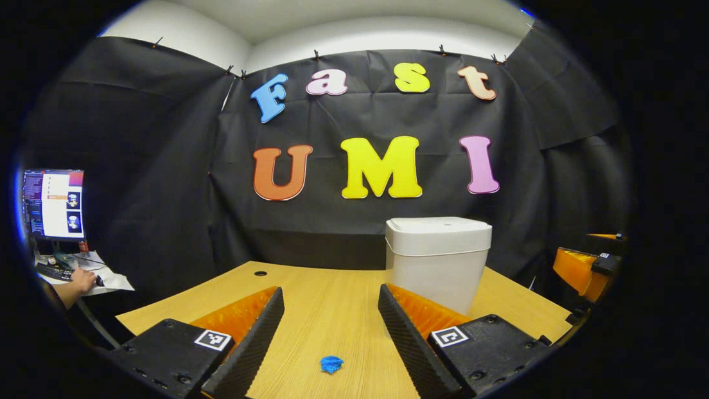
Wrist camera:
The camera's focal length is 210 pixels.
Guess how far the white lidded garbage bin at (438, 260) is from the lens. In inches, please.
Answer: 12
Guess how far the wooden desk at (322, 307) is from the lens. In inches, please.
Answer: 19
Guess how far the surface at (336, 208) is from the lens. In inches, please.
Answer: 33
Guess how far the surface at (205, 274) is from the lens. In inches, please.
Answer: 30
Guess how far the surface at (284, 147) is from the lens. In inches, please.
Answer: 35
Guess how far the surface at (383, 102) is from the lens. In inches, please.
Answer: 34
